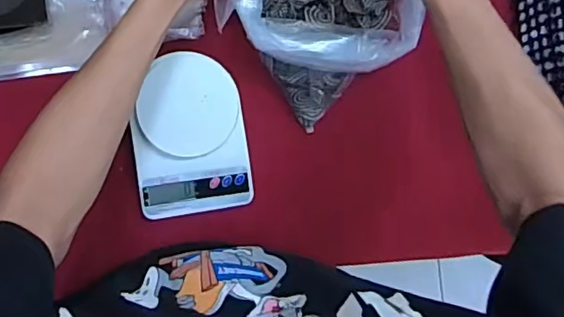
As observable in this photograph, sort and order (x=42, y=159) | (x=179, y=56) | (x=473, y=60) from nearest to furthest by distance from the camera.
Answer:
(x=42, y=159) < (x=473, y=60) < (x=179, y=56)

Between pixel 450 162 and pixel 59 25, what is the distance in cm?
51.1

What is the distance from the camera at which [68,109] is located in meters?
0.437

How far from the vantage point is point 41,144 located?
0.425 metres

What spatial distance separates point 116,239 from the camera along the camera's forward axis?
619 millimetres

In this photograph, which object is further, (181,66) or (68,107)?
(181,66)

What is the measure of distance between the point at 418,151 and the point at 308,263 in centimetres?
32.4

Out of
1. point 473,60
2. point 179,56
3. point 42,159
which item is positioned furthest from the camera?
point 179,56

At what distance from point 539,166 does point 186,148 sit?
0.343 meters

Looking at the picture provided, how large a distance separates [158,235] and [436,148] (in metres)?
0.370

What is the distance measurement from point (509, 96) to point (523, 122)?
24 millimetres

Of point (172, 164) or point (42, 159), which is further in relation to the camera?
point (172, 164)

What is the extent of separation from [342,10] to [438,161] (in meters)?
0.243

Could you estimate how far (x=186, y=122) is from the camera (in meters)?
0.626

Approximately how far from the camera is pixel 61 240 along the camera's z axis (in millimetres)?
439

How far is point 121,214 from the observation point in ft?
2.036

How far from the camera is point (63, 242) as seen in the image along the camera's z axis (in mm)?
443

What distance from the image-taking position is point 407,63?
0.740 meters

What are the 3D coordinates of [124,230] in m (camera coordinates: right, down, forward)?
(-0.179, 0.082, 0.624)

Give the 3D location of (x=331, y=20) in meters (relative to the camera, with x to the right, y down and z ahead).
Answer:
(0.054, -0.156, 0.633)

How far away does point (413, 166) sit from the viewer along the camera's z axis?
0.768 meters

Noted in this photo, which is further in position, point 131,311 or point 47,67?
point 47,67

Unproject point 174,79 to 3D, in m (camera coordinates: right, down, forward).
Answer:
(-0.121, -0.089, 0.611)
